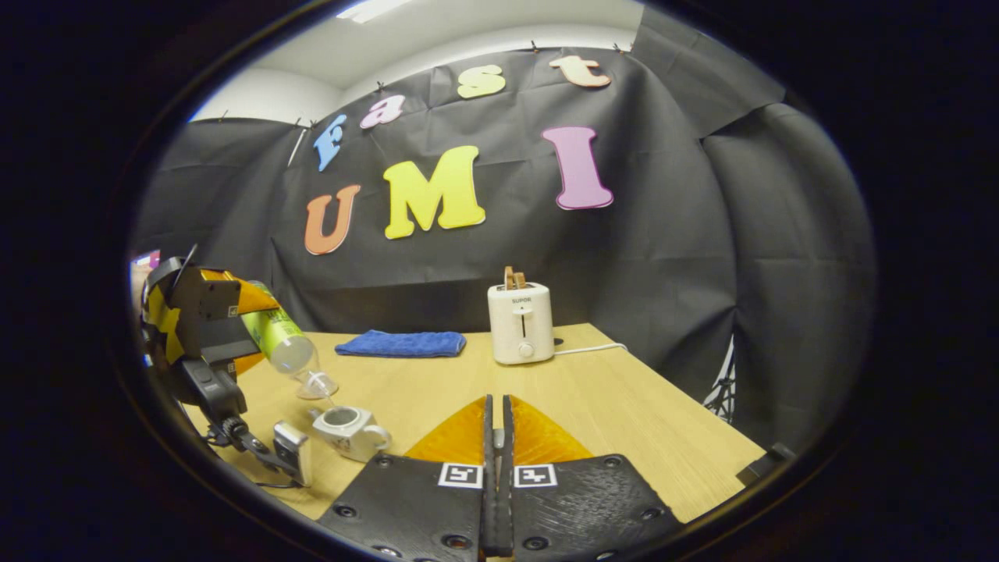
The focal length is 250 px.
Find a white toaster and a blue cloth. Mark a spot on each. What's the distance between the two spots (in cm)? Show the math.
White toaster: at (518, 305), depth ~ 46.6 cm
Blue cloth: at (376, 344), depth ~ 58.9 cm
Difference across the image ~ 39.1 cm
Depth difference = 58.9 - 46.6 = 12.3 cm
Straight-line distance = sqrt(difference across the image**2 + depth difference**2) = sqrt(39.1**2 + 12.3**2) = 41.0 cm
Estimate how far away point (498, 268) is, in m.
0.70
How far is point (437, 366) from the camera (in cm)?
49.4
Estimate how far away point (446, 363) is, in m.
0.51
